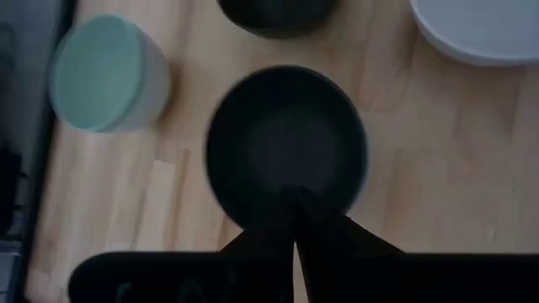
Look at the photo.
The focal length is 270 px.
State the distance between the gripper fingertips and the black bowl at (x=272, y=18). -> approx 27.6 centimetres
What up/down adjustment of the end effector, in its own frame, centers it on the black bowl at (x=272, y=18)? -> Move 9.7 centimetres up.
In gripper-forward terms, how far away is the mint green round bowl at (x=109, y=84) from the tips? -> 30.6 centimetres.
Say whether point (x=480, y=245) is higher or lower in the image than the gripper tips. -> Point (x=480, y=245) is lower in the image.
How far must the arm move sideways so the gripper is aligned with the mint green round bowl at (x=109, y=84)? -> From here, 24.6 centimetres left.
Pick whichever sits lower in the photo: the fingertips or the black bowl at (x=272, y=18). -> The fingertips are lower in the photo.
